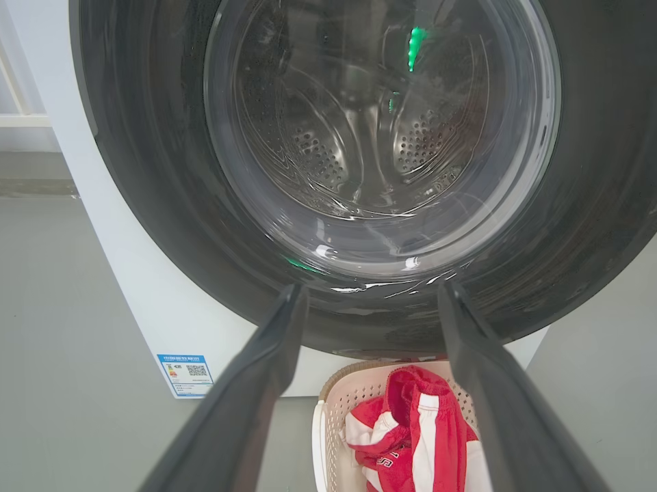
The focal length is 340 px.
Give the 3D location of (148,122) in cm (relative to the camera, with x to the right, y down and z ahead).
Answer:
(-15.3, -10.7, 30.1)

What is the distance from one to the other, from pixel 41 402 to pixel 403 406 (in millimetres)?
615

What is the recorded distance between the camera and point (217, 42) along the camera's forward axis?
11.56 inches

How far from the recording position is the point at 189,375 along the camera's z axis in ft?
1.829

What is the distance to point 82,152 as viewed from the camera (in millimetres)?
339

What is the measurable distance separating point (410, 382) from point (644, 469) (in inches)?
16.63

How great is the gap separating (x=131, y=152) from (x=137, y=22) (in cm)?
10.5

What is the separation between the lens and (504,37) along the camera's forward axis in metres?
0.277

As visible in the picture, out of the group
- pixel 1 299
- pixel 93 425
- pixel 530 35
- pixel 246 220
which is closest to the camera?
pixel 530 35

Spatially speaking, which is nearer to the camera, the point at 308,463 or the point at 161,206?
the point at 161,206

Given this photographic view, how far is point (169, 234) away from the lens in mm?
359

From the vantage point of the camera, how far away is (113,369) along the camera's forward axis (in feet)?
2.167

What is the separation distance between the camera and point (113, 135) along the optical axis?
298 millimetres

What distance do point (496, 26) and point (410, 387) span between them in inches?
16.08

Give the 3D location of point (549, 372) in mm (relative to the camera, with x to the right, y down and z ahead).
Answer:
(433, 250, 602)

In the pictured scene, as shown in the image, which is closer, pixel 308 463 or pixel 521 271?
pixel 521 271

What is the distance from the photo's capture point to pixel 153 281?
44.2cm

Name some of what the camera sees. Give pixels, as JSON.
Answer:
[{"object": "perforated drum", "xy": [318, 149]}]
